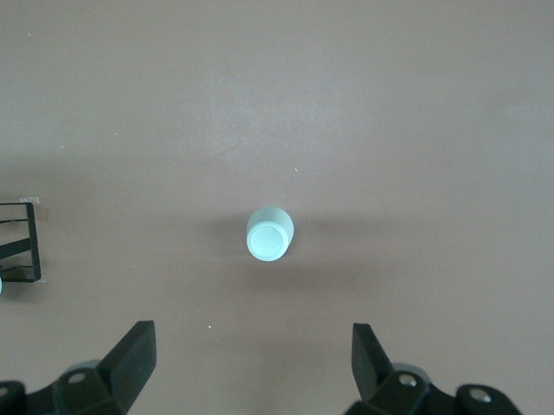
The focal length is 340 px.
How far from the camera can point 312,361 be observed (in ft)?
1.868

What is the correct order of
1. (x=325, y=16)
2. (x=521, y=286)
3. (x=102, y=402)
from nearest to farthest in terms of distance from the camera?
(x=102, y=402)
(x=325, y=16)
(x=521, y=286)

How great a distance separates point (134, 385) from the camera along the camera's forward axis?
129mm

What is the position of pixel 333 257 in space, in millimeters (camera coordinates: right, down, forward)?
(88, 78, 541)

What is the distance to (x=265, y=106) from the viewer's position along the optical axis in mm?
509

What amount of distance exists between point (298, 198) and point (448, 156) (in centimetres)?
24.0

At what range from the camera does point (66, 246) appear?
551mm

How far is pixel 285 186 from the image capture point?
0.526 m

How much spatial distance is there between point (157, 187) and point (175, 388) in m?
0.355

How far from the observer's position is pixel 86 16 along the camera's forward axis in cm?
49.6

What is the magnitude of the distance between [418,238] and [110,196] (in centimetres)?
49.8

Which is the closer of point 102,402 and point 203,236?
point 102,402

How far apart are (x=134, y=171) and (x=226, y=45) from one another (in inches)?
9.47

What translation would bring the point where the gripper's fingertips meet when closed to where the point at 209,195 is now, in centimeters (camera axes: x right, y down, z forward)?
(-9.9, -8.0, 36.8)

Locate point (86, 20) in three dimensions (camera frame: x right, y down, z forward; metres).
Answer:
(-0.289, -0.283, 0.497)

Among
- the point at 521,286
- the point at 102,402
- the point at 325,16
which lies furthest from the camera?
the point at 521,286

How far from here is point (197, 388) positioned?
1.913 ft

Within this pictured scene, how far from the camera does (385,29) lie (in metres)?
0.488

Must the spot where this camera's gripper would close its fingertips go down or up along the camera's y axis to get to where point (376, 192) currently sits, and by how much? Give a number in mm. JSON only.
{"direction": "up", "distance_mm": 86}

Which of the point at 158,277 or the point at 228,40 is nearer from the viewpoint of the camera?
the point at 228,40

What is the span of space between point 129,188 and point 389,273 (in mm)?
441

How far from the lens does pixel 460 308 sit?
548mm

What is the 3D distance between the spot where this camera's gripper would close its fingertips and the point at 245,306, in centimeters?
40.9

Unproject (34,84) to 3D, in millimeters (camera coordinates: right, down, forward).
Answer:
(-379, -193, 513)

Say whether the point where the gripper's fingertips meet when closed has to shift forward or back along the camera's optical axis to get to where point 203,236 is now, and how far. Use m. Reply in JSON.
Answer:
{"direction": "forward", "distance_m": 0.378}

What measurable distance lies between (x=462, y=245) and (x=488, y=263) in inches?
2.07

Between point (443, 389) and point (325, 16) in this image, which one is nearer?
point (325, 16)
